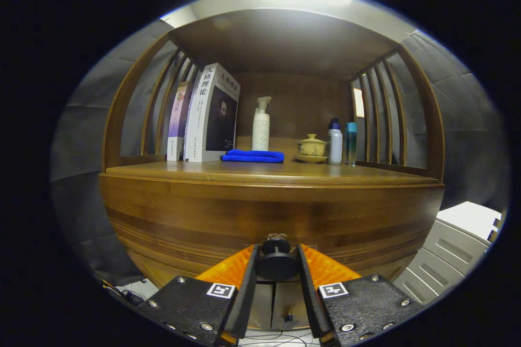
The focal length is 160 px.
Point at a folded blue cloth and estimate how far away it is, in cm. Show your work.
Location: (253, 156)
Opposite edges: (223, 155), (284, 157)
Apparent size = √((284 - 223)² + (157 - 155)²) = 61 px
Real size ≈ 13.7 cm
Distance from the camera = focal length × real size / apparent size = 160 × 13.7 / 61 = 35.9 cm
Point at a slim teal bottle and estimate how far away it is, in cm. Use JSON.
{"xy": [351, 136], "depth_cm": 39.6}
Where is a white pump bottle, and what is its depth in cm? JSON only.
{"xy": [261, 124], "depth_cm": 36.8}
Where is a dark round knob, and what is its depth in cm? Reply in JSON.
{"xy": [276, 258], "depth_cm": 11.2}
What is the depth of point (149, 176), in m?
0.134
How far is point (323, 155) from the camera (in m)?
0.383
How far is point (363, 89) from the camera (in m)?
0.360
